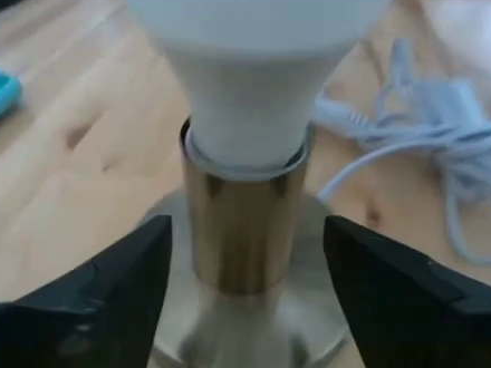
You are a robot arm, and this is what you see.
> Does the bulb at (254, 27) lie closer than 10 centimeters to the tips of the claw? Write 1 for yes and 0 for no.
1
